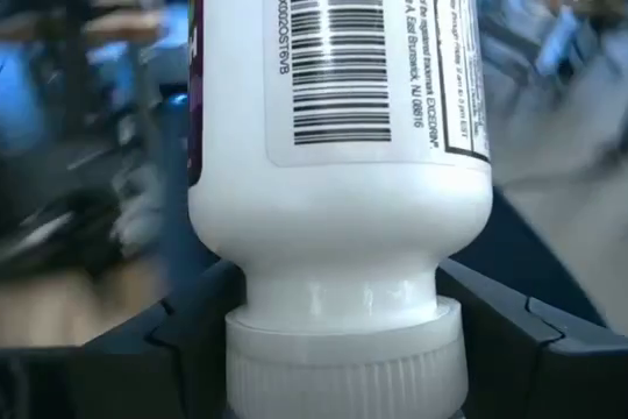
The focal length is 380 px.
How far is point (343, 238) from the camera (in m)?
0.06
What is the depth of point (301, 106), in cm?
6.6
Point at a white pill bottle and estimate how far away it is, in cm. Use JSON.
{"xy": [337, 153], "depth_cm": 6.4}
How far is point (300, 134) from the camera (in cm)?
6.5
